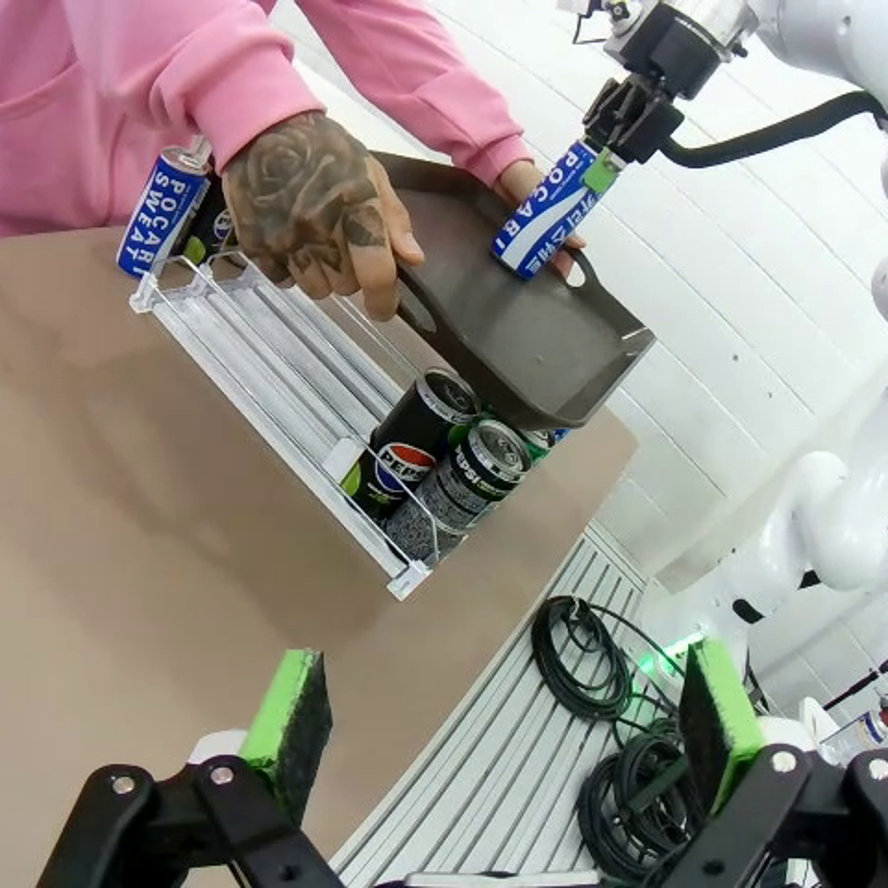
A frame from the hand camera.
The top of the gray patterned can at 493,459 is 0.148m above the work surface.
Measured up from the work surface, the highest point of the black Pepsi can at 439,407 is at 0.145m.
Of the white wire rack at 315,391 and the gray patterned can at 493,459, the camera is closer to the gray patterned can.
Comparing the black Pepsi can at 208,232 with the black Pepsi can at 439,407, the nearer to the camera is the black Pepsi can at 439,407.
